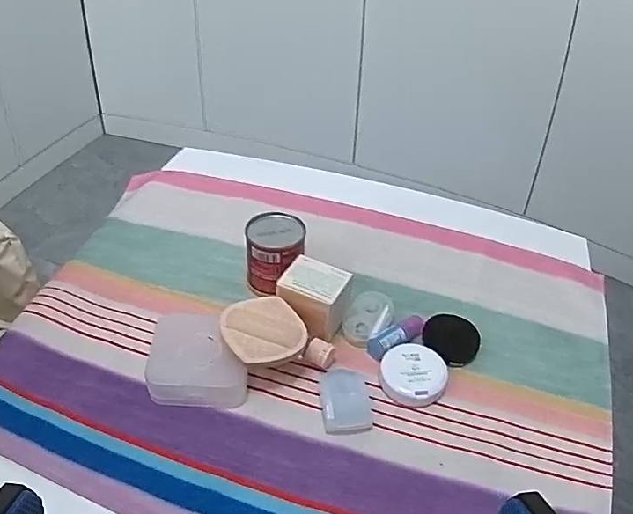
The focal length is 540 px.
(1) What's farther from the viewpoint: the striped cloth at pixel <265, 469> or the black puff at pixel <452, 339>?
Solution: Of the striped cloth at pixel <265, 469> and the black puff at pixel <452, 339>, the one sitting further away is the black puff.
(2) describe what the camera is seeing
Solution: A group of small containers and other items sits on a colorful striped cloth covering a white table, with pale panels behind it.
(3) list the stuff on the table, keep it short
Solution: can, beige box, translucent containers, wooden-looking dish, small tube, round white container, black disc, striped cloth
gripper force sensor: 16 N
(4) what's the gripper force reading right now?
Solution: The gripper force sensor reads 16 N.
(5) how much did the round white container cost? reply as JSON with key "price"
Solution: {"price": "can't tell from the photo"}
